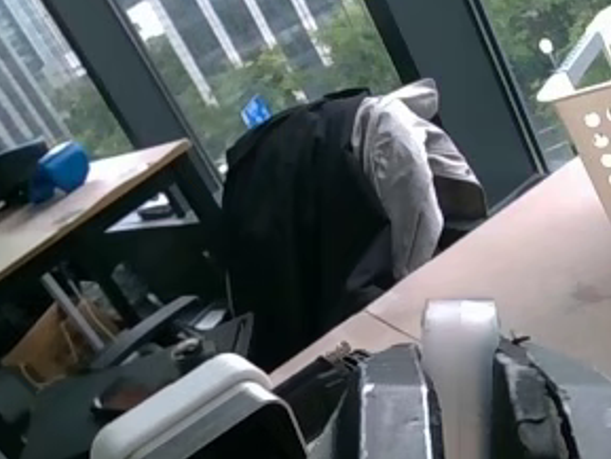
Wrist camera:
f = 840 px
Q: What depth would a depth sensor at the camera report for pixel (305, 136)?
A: 1215 mm.
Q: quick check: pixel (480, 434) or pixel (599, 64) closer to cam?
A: Pixel (480, 434).
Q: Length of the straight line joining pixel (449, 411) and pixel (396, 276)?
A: 871 mm.
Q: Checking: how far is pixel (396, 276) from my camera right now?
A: 958 mm.
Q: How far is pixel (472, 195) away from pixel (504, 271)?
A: 426 mm.
